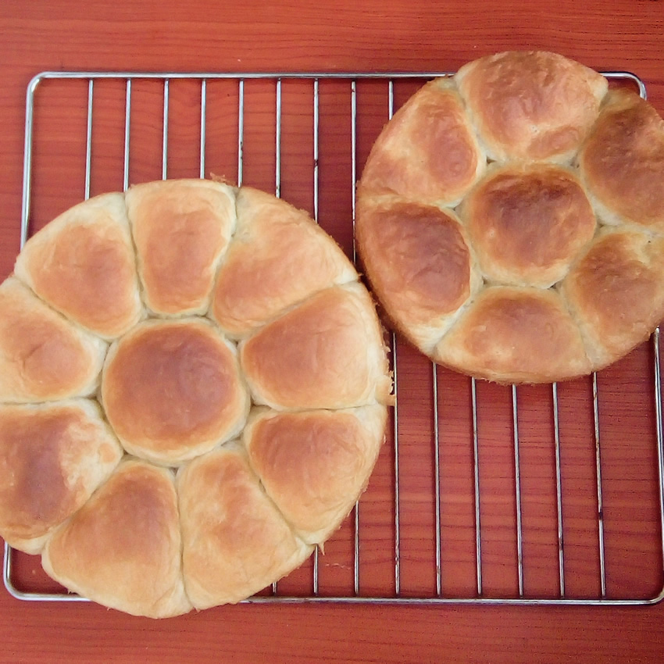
**Range to the center bread roll at column 173, row 390?
(A) 50.4 inches
(B) 23.1 inches**
B

**What's the camera's distance to the golden brown bread roll at column 230, row 530?
(A) 80.7 inches
(B) 43.2 inches
(C) 12.4 inches
(D) 23.1 inches**
D

**How far away does pixel column 40, row 196 sit from the point where this was shot?
(A) 28.6 inches
(B) 16.5 inches**
A

